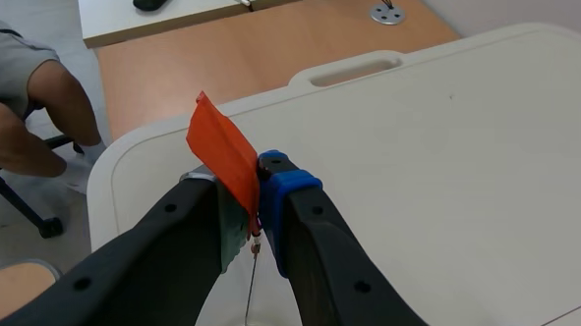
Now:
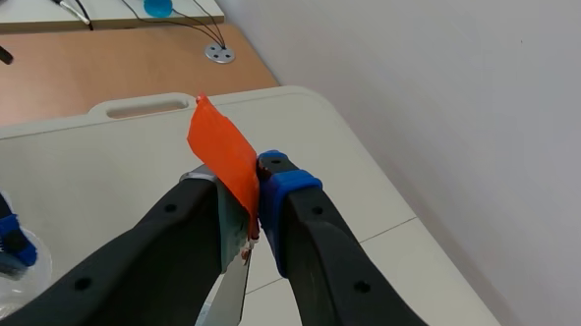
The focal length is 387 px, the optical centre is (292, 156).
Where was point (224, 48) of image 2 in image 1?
[391, 7]
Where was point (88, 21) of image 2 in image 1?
[249, 2]
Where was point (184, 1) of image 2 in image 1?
out of view
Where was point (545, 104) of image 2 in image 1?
out of view
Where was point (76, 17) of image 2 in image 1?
[236, 0]
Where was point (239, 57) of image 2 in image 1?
[410, 15]
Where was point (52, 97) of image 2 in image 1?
[227, 83]
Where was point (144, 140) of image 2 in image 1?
[358, 110]
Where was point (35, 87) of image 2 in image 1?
[210, 75]
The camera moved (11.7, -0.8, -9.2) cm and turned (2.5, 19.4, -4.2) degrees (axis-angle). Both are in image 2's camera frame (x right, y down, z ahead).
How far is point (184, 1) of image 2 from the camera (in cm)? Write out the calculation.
Same point in image 1: out of view, so can't triangulate
Estimated depth ≈ 102.1 cm
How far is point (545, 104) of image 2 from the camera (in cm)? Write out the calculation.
Same point in image 1: out of view, so can't triangulate
Estimated depth ≈ 48.9 cm
